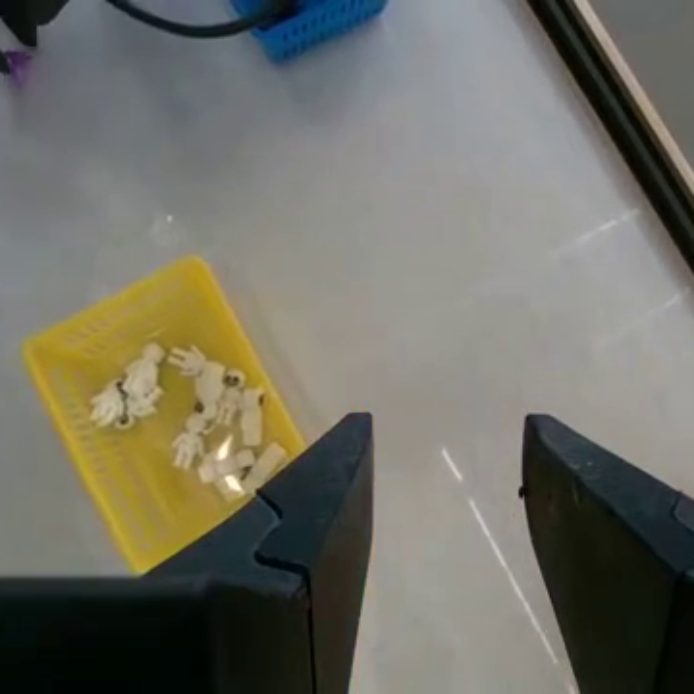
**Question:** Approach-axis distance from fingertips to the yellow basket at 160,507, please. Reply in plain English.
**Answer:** 0.229 metres from the fingertips.

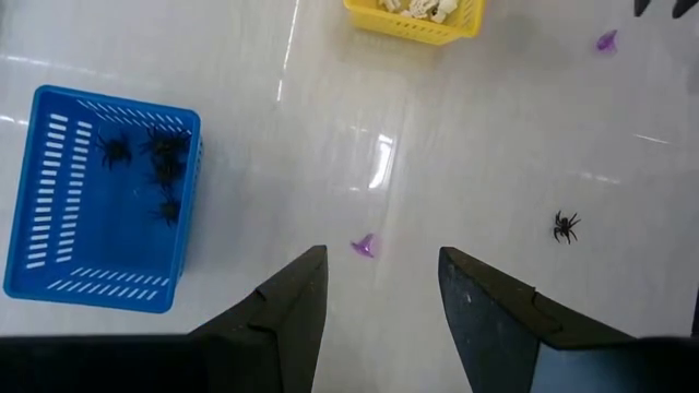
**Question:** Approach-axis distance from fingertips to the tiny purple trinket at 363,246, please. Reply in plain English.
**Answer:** 0.205 metres from the fingertips.

